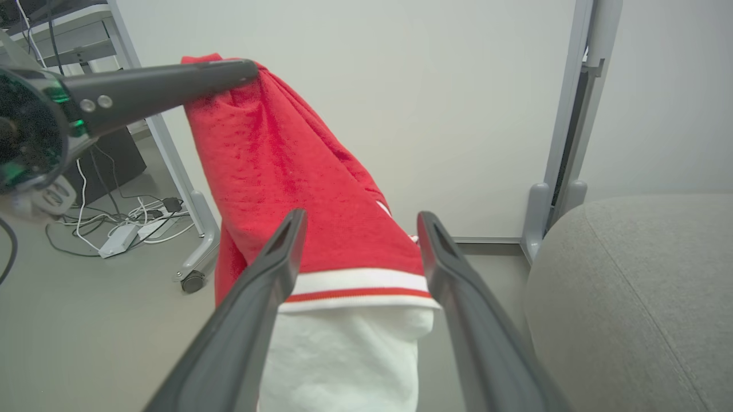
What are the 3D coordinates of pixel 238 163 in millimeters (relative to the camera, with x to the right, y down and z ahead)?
(-61, -20, 137)

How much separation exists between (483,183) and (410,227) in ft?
0.713

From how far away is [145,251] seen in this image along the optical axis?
103.5 cm

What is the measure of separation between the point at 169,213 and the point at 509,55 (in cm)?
138.2

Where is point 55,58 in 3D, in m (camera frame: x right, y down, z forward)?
(-0.804, -0.383, 0.676)

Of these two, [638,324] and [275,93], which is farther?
[638,324]

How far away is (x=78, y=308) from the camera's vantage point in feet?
2.652

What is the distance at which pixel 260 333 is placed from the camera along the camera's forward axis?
0.067 metres

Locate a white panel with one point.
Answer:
[344,354]

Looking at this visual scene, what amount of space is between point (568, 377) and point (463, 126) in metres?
0.478

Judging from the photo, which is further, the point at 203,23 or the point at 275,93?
the point at 203,23

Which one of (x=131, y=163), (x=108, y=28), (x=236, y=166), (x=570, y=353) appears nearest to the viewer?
(x=236, y=166)

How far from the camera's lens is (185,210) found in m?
1.242

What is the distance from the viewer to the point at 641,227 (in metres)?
0.318

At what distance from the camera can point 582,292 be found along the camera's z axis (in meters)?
0.317

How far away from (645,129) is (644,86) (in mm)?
91

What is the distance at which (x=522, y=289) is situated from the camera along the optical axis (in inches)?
26.94

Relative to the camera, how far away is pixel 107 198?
1512 millimetres
